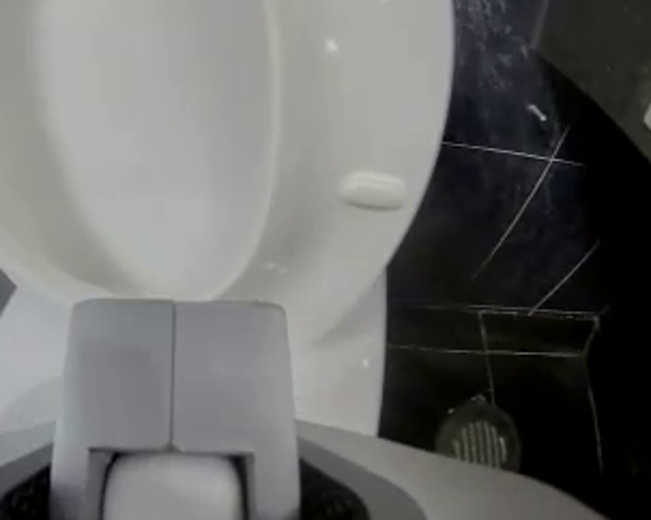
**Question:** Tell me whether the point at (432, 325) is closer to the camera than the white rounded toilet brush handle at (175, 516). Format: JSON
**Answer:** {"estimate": false}

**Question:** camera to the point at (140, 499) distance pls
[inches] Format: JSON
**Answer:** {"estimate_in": 2.4}

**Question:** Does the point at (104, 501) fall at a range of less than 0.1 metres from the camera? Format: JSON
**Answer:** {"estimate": true}

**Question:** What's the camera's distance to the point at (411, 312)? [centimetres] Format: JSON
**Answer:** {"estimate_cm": 80.0}

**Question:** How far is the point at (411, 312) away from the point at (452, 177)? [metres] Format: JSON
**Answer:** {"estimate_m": 0.374}

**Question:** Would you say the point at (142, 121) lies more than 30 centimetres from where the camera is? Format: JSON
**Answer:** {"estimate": false}

